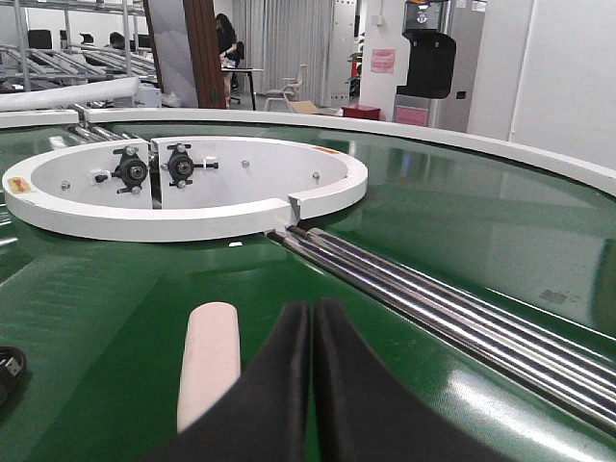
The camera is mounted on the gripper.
What's the length of the vector from the spot at pixel (336, 291) to the spot at pixel (522, 369)? Report lengths in inches. Leave out the unit. 7.9
Camera-wise, the spot at pixel (336, 291) or the spot at pixel (449, 335), which is closer? spot at pixel (449, 335)
Where along the depth axis is the spot at pixel (164, 164), counting from the camera? Report lengths in inches. Leave out the unit. 43.9
Distance of the spot at pixel (493, 83) from camera < 200 inches? Reply YES or NO. YES.
Guess how far the spot at pixel (349, 392) is from the lens. Report lengths in inches. Leave out the unit. 3.0
Give me the range from the camera to the spot at pixel (399, 260). Report lengths in inches. Leave out the unit. 24.8
what's the real distance the spot at pixel (449, 335) to the spot at pixel (164, 164)
Report lengths in inches. Leave out the unit. 33.1
